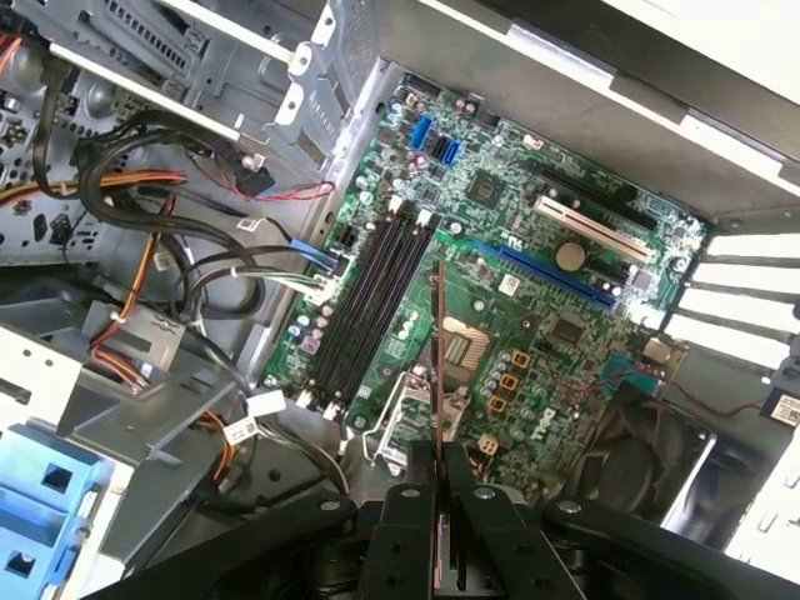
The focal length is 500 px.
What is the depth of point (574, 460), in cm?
37.0
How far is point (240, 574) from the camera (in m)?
0.084
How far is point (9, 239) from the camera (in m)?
0.276
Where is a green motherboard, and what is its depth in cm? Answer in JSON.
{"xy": [565, 256], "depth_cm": 34.5}
